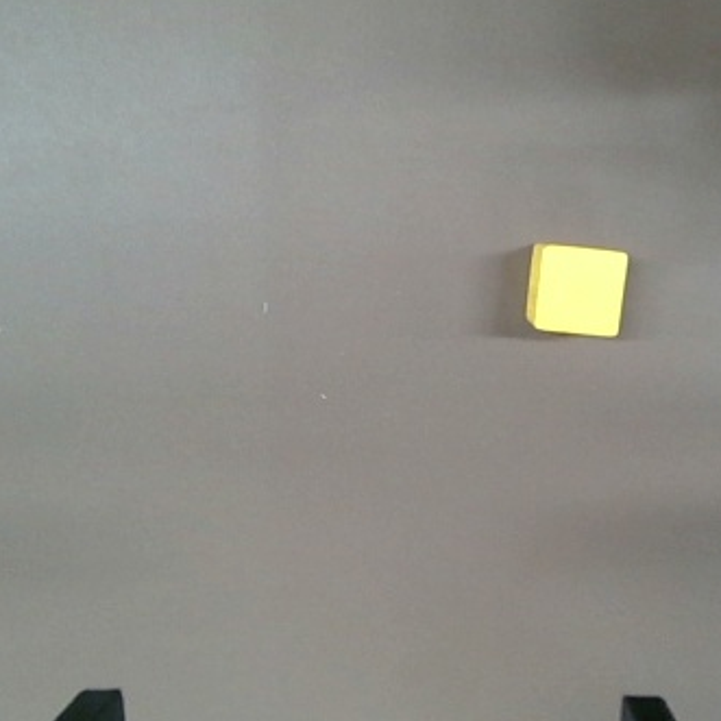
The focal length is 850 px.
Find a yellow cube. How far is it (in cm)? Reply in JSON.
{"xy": [573, 282], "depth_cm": 48.9}
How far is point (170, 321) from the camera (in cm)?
54.1
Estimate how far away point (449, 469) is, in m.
0.563
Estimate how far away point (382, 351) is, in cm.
54.6
